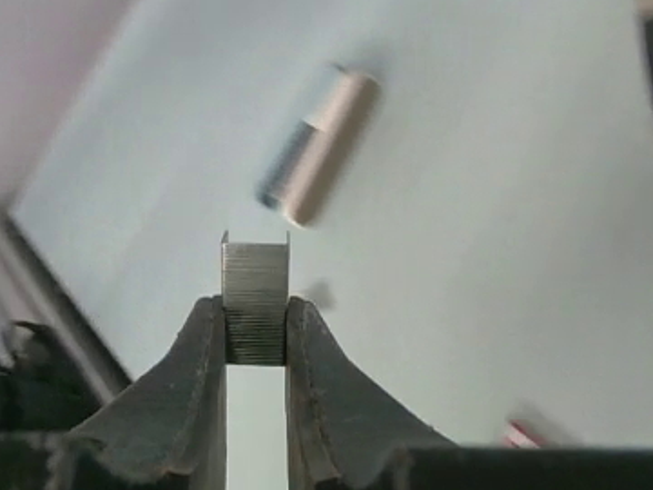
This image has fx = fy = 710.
(1) Camera-to-point at (496, 262) range?
Solution: 0.384 m.
(2) Can you tell if the point at (37, 403) is more than 1.2 m away from the camera?
Solution: Nope.
(3) What's the depth to the point at (492, 35)?
Solution: 0.427 m.
(4) depth of the point at (468, 236)
Solution: 0.397 m.
(5) Need depth of the point at (155, 423) from the camera.
Solution: 0.082 m.
(6) At what distance from the camera does the point at (565, 11) appear?
Solution: 0.404 m.
(7) What's the 3D distance the point at (37, 403) to the point at (187, 284)?
Solution: 0.135 m.
